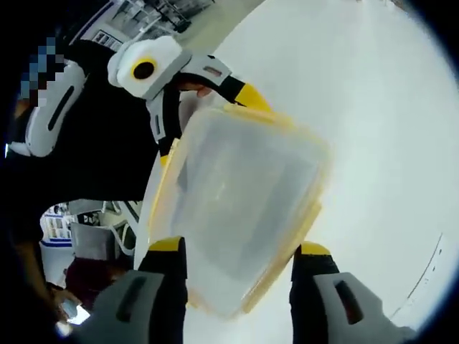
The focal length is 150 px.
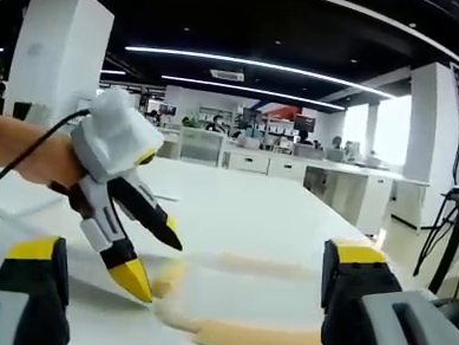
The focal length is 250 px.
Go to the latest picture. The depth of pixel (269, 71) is 486.5 cm.
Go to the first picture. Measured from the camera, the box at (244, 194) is 19.9 cm away.
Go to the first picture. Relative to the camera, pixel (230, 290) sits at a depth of 18.6 cm.
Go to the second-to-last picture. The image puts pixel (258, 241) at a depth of 18.2 cm.
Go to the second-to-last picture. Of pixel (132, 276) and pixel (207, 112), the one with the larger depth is pixel (207, 112).
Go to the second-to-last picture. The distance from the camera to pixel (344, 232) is 14.1 cm.
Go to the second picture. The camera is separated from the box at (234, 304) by 24.2 cm.
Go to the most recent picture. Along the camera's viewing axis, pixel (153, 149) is 22.2 cm out.
